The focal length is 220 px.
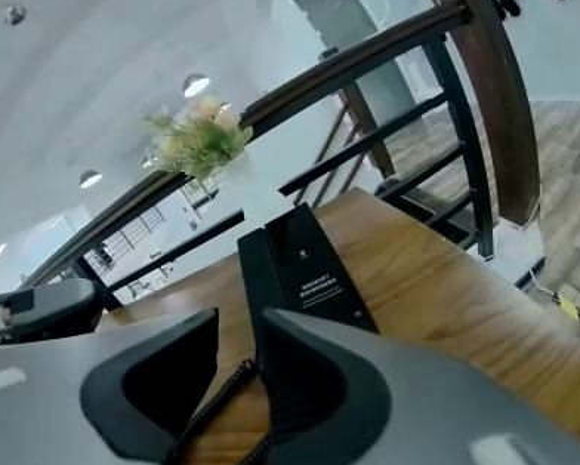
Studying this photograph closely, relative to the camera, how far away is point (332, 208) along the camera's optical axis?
55.8 cm

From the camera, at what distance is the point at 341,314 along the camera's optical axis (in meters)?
0.255

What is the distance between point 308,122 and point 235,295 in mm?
2156

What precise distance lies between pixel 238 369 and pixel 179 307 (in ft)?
0.987

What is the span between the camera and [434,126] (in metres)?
2.890

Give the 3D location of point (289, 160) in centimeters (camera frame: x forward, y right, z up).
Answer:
(229.4, 0.6, 75.5)

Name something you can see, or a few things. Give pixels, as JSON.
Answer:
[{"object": "black coiled cord", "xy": [215, 428]}]

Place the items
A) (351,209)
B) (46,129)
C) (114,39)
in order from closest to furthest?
(351,209) < (114,39) < (46,129)

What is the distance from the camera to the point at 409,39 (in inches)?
20.54

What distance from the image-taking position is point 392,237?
368 millimetres

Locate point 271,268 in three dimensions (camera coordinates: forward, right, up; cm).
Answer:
(32.0, -2.6, -5.2)

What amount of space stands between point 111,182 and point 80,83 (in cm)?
338.2

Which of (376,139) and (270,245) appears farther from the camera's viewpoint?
(376,139)

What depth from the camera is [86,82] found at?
253.5cm

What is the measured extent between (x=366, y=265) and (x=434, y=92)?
0.668m

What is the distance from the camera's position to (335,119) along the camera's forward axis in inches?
86.28

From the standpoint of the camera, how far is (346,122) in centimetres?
220.9

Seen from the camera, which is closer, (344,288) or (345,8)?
(344,288)
